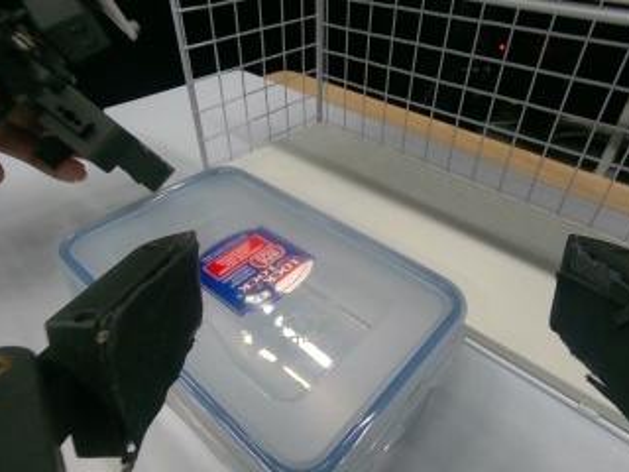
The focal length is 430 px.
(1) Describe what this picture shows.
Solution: A clear plastic food container with a blue-edged lid sits on a white surface beside a wire mesh rack, with dark gripper parts around it.
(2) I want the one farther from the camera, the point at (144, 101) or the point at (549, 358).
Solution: the point at (144, 101)
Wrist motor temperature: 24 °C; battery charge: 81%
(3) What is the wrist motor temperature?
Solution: The wrist motor temperature is 24 °C.
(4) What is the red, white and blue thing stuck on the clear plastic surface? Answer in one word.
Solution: Label
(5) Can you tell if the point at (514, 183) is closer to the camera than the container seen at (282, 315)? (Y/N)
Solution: N
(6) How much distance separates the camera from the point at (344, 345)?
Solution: 0.179 metres
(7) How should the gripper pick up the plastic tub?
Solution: Grip it firmly by its opposite sides and keep it level, without pulling up on the lid alone.
